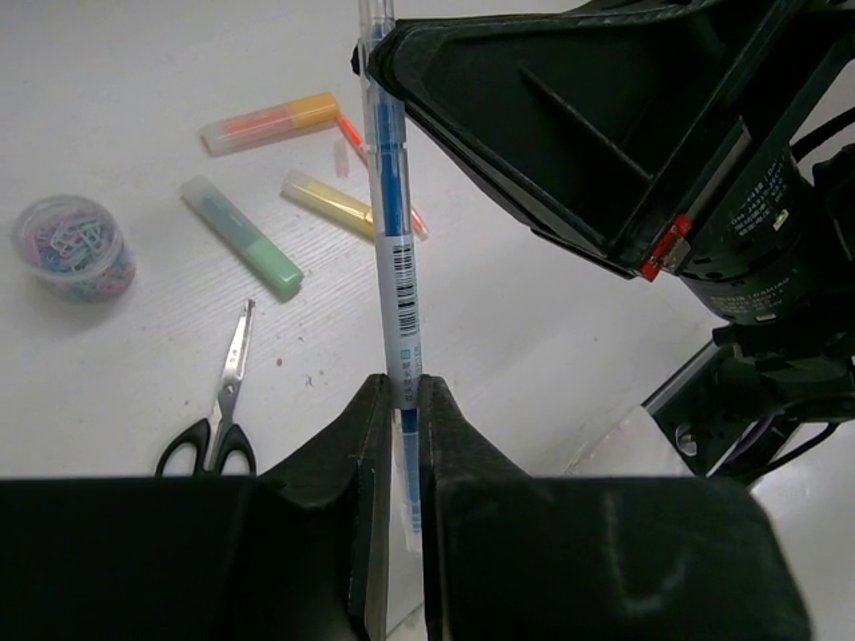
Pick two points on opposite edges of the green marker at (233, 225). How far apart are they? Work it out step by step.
Actual size ≈ 12.2 cm
Edge pixels: (189, 181), (297, 290)
Size in the image = √((297 − 189)² + (290 − 181)²) = 153 px
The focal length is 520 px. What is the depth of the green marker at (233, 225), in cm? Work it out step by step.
Distance from the camera = focal length × actual size ÷ size in the image = 520 × 12.2 ÷ 153 = 41.5 cm
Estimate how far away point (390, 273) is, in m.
0.13
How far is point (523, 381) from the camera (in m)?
0.46
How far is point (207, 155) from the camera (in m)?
0.43
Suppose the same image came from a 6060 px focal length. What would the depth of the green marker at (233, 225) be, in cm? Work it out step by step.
Distance from the camera = focal length × actual size ÷ size in the image = 6060 × 12.2 ÷ 153 = 483.2 cm
